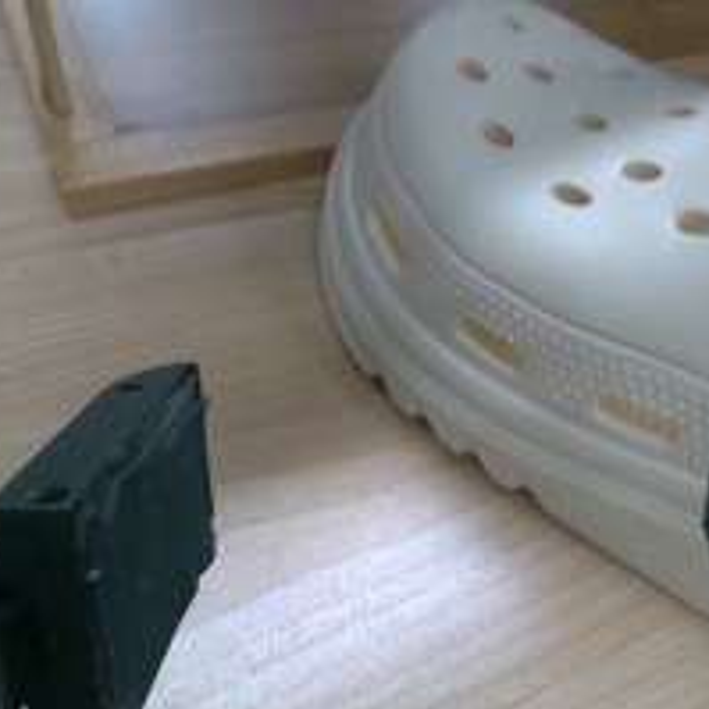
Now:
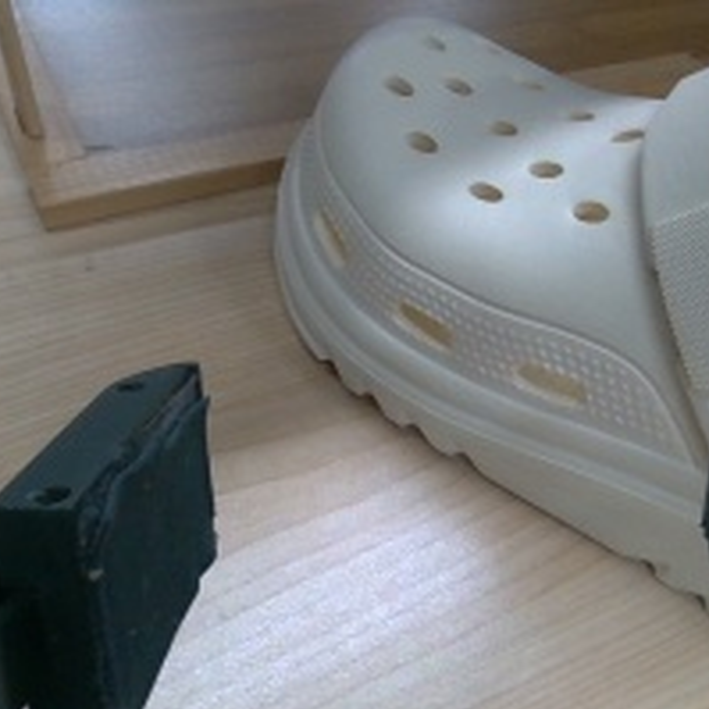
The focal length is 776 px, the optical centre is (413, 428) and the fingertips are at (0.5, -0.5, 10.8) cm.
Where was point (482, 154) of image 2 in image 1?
[567, 151]
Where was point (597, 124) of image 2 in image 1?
[700, 121]
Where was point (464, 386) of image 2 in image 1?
[534, 414]
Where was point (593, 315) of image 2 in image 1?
[695, 343]
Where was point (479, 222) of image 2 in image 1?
[562, 229]
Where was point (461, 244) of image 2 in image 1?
[540, 253]
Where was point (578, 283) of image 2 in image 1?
[680, 305]
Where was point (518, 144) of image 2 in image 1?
[607, 140]
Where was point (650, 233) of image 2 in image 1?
out of view
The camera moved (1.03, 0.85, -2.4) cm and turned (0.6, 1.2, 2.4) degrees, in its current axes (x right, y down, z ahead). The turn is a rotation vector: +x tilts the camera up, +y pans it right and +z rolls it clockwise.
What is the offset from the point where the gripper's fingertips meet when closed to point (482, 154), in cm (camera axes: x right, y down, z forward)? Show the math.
Same point in image 1: (567, 151)
Lens distortion: small
With the camera's turn undone = (567, 151) rotated by (-0.6, -1.2, -2.4) degrees = (538, 155)
Parallax in x = 538 - 482 = 56 px
Pixels from centre = 538 - 413 = 125 px
Depth = (focal length * move right - pixels from centre * move ahead) / parallax = (776 * 1.03 - 125 * (-2.4)) / 56 = (799.28 - (-300)) / 56 = 1099.28 / 56 = 19.6 cm
Right of the camera = (x - centre x) * depth / focal length = (482 - 413) * 19.6 / 776 = 1.7 cm
Down from the camera = (y - centre y) * depth / focal length = (154 - 428) * 19.6 / 776 = -6.9 cm
From the fingertips = (right, down, depth) - fingertips = (1.7, -6.9, 19.6) - (0.5, -0.5, 10.8) = (1.2, -6.4, 8.8) cm
Would closing now pinch that exact spot? no
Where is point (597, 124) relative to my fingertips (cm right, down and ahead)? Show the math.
Same point in image 1: (700, 121)
Lens distortion: small
With the camera's turn undone = (700, 121) rotated by (-0.6, -1.2, -2.4) degrees = (668, 121)
Parallax in x = 668 - 597 = 71 px
Pixels from centre = 668 - 413 = 255 px
Depth = (focal length * move right - pixels from centre * move ahead) / parallax = (776 * 1.03 - 255 * (-2.4)) / 71 = (799.28 - (-612)) / 71 = 1411.28 / 71 = 19.9 cm
Right of the camera = (x - centre x) * depth / focal length = (597 - 413) * 19.9 / 776 = 4.7 cm
Down from the camera = (y - centre y) * depth / focal length = (124 - 428) * 19.9 / 776 = -7.8 cm
From the fingertips = (right, down, depth) - fingertips = (4.7, -7.8, 19.9) - (0.5, -0.5, 10.8) = (4.2, -7.3, 9.1) cm
Would closing now pinch that exact spot? no
